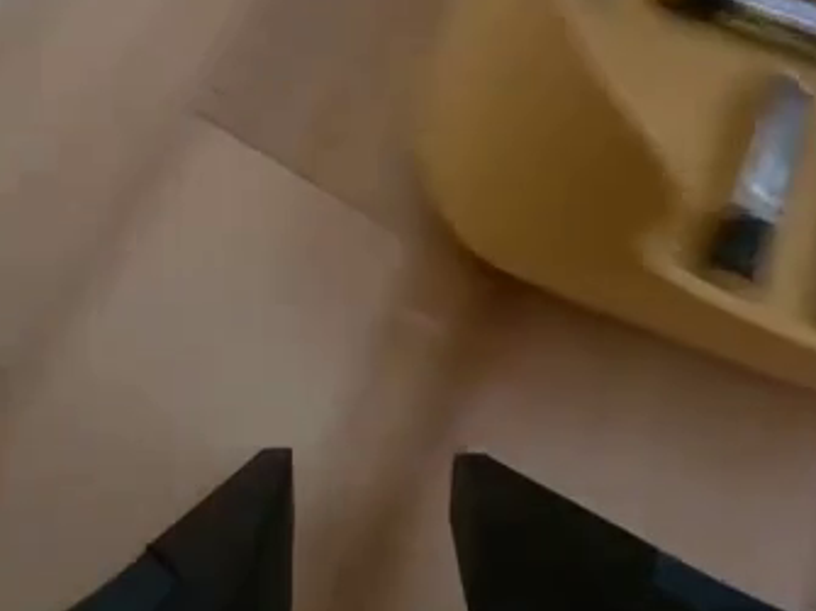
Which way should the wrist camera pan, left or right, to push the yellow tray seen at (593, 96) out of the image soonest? left
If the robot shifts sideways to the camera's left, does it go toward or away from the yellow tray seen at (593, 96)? away from
